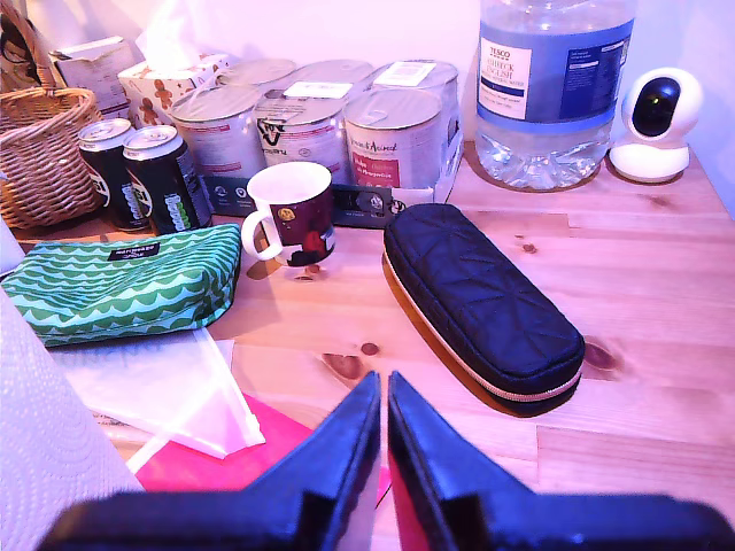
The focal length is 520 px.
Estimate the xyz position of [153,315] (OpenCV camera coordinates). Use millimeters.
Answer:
(-186, 31, 436)

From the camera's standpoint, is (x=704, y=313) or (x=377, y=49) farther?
(x=377, y=49)

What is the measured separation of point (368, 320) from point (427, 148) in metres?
0.187

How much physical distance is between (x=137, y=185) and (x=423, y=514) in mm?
539

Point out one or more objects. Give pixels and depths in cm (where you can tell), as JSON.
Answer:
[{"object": "roll", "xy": [46, 460], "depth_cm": 20.8}, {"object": "black case", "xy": [482, 299], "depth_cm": 40.0}, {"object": "mug", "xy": [293, 211], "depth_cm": 48.5}, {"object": "water bottle", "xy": [551, 80]}]

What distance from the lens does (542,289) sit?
1.545 ft

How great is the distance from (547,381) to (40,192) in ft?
1.856

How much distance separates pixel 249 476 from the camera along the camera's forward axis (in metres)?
0.348

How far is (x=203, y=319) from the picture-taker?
469 mm

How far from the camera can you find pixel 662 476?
325 mm

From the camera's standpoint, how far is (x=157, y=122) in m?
0.705

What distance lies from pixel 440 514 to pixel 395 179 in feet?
1.554

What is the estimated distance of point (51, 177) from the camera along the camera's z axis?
580 millimetres

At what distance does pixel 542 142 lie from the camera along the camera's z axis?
56.0 centimetres

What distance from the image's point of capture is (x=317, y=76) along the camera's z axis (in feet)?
2.036

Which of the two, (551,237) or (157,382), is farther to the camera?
(551,237)

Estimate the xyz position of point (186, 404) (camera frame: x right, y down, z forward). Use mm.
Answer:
(-144, 96, 398)

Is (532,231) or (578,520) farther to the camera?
(532,231)
